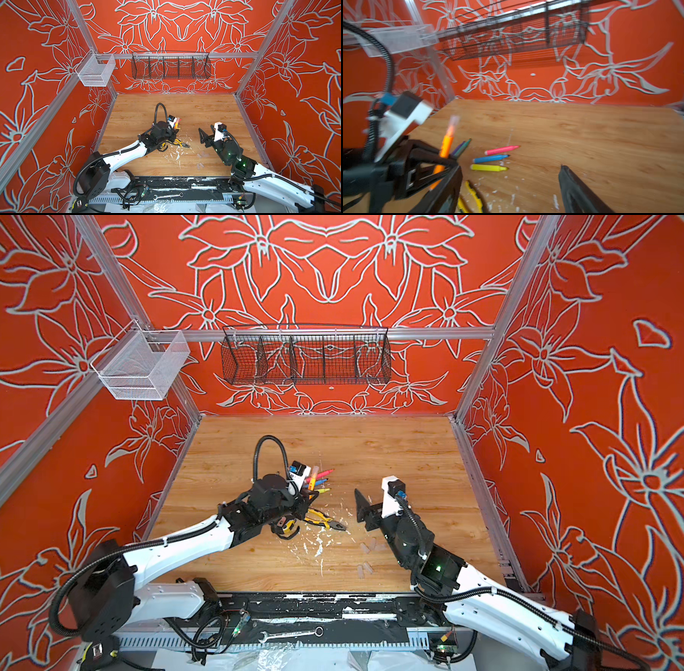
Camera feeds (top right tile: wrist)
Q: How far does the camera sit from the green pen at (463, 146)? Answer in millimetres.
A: 470 millimetres
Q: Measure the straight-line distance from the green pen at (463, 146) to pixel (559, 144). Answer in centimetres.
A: 34.9 centimetres
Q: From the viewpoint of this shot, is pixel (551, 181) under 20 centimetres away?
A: No
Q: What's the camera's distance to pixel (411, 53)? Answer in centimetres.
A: 65.9 centimetres
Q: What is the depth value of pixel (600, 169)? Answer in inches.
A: 13.2 inches
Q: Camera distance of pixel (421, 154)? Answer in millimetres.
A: 194 millimetres
